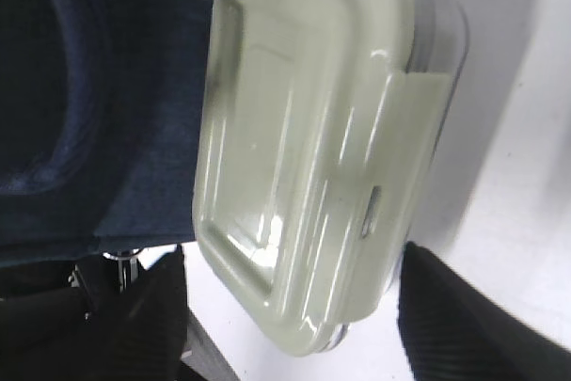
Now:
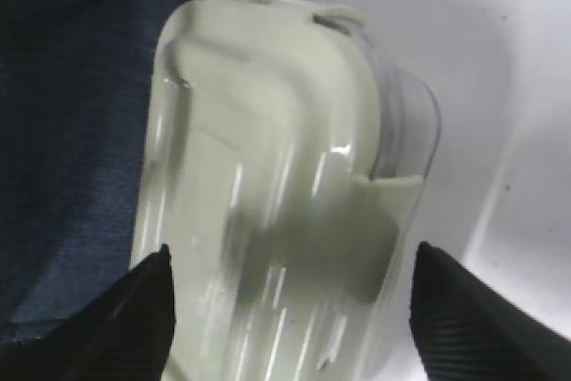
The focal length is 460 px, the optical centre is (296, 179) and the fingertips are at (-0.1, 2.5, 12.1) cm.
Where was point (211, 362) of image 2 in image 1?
[270, 242]
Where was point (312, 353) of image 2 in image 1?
[356, 226]
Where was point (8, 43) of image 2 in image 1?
out of view
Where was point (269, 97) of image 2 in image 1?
[320, 9]
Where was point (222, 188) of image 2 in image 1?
[278, 97]
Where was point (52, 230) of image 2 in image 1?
[125, 157]
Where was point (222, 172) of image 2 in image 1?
[278, 83]
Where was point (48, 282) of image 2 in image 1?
[124, 202]
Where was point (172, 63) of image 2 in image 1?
out of view
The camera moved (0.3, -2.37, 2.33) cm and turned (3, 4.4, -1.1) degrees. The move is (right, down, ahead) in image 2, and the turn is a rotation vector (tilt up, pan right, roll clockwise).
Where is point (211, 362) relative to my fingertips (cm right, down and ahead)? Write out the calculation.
Same point in image 1: (270, 242)
Lens distortion: small
With the camera's turn undone = (270, 242) rotated by (-3, -4.4, 1.1) degrees = (232, 266)
Disparity in y = 266 - 362 = -96 px
Pixels from centre = 266 - 179 = 87 px
Depth = (focal length × move down - pixels from centre × move ahead) / disparity = (460 × (-2.37) - 87 × 2.33) / (-96) = (-1090.2 - 202.71) / (-96) = -1292.91 / (-96) = 13.5 cm
Right of the camera = (x - centre x) × depth / focal length = (211 - 296) × 13.5 / 460 = -2.5 cm
Down from the camera = (y - centre y) × depth / focal length = (362 - 179) × 13.5 / 460 = 5.4 cm
Offset = (right, down, depth) - fingertips = (-2.5, 5.4, 13.5) - (-0.1, 2.5, 12.1) = (-2.4, 2.9, 1.4) cm
Between the fingers? no
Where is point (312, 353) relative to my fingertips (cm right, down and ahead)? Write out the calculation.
Same point in image 1: (356, 226)
Lens distortion: small
With the camera's turn undone = (356, 226) rotated by (-3, -4.4, 1.1) degrees = (319, 251)
Disparity in y = 251 - 353 = -102 px
Pixels from centre = 251 - 179 = 72 px
Depth = (focal length × move down - pixels from centre × move ahead) / disparity = (460 × (-2.37) - 72 × 2.33) / (-102) = (-1090.2 - 167.76) / (-102) = -1257.96 / (-102) = 12.3 cm
Right of the camera = (x - centre x) × depth / focal length = (312 - 296) × 12.3 / 460 = 0.4 cm
Down from the camera = (y - centre y) × depth / focal length = (353 - 179) × 12.3 / 460 = 4.7 cm
Offset = (right, down, depth) - fingertips = (0.4, 4.7, 12.3) - (-0.1, 2.5, 12.1) = (0.5, 2.2, 0.2) cm
Between the fingers? no
